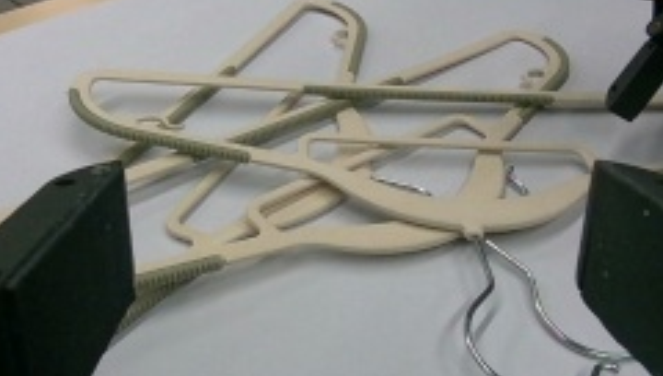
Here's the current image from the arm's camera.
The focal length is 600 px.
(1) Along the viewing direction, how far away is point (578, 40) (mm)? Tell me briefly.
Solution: Estimated at 453 millimeters.
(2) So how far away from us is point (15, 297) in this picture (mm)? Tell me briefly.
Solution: 64 millimeters.
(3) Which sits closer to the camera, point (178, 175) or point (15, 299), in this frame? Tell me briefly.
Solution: Should be point (15, 299).
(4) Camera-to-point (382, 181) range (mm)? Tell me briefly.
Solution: Close to 309 millimeters.
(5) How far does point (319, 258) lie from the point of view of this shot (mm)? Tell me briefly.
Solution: Estimated at 263 millimeters.
